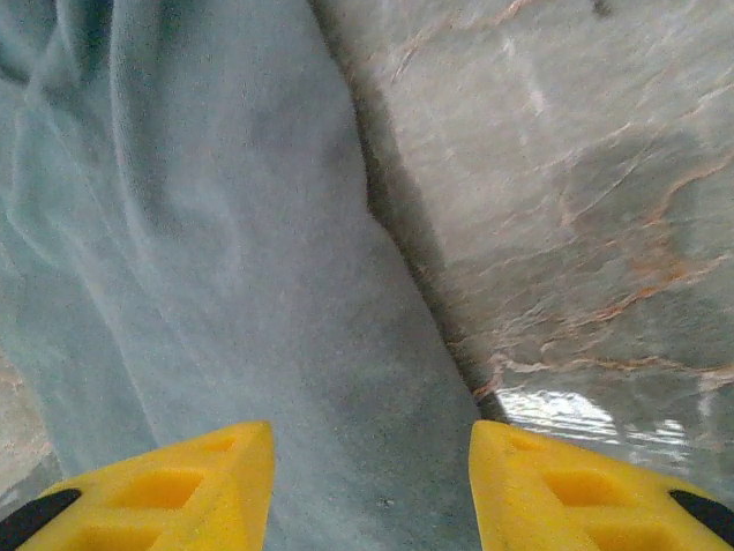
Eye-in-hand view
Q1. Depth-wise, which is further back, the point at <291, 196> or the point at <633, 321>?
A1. the point at <291, 196>

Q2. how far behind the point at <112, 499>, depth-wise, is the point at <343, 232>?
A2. 61 millimeters

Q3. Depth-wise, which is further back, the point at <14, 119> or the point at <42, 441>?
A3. the point at <42, 441>

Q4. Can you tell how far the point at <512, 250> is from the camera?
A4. 117 millimeters

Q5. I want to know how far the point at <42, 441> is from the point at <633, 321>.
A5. 305 millimeters

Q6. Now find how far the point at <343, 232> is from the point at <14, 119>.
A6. 184 millimeters

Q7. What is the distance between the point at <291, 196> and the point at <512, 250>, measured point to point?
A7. 62 millimeters

